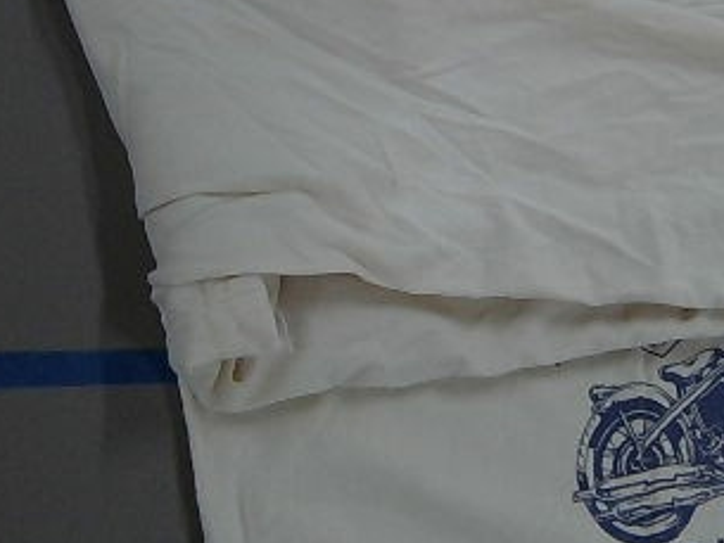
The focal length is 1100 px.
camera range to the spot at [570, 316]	15 inches
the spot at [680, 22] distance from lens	17 inches
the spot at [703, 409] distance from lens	16 inches
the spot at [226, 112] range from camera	14 inches
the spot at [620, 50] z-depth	16 inches
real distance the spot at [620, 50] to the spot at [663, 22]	1 inch
